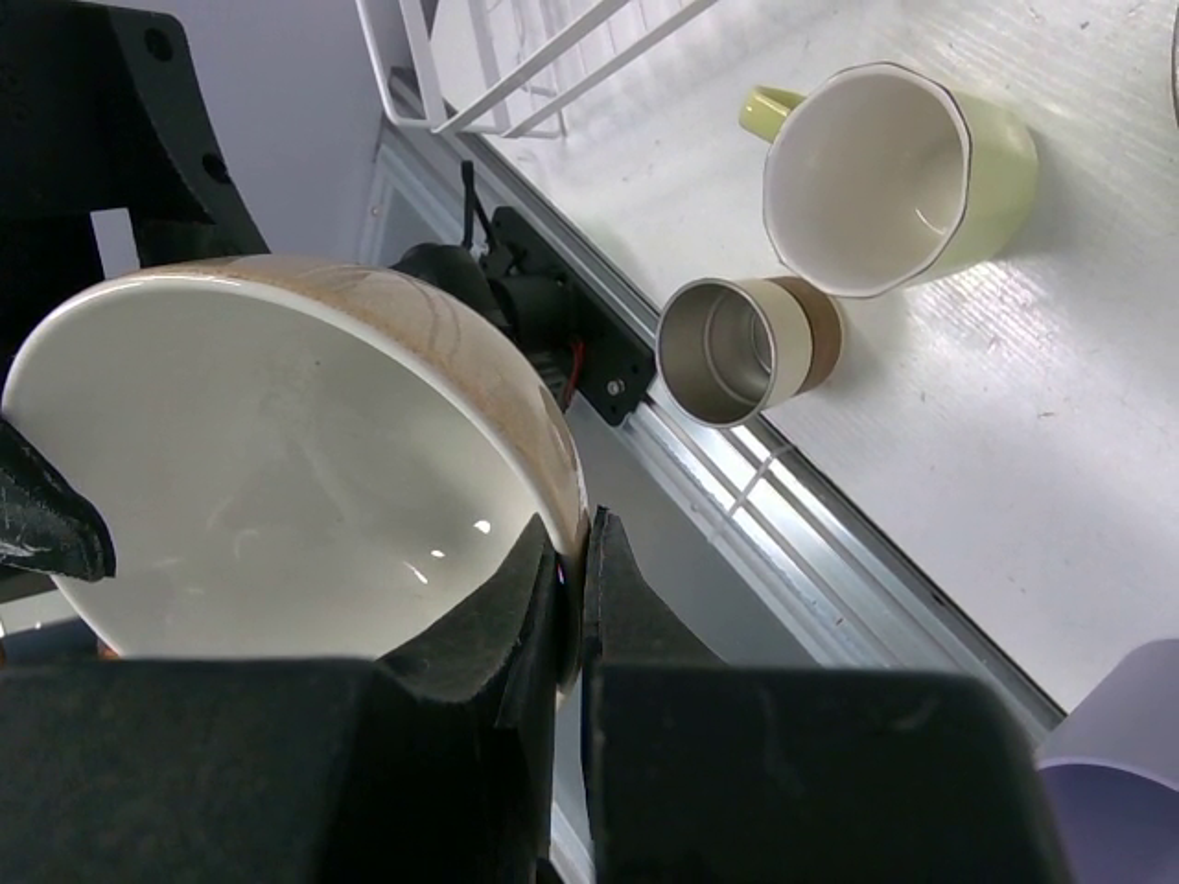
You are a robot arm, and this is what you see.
Input: Not the length, the width: how wide is the yellow mug located at (903, 175)? (in meters)
Output: Approximately 0.079 meters.
Input: Actual length of the yellow mug located at (903, 175), please. (in meters)
Output: Approximately 0.113 meters.
Input: Distance of the yellow mug located at (903, 175) from the lens? (in meters)
Output: Approximately 0.340 meters.
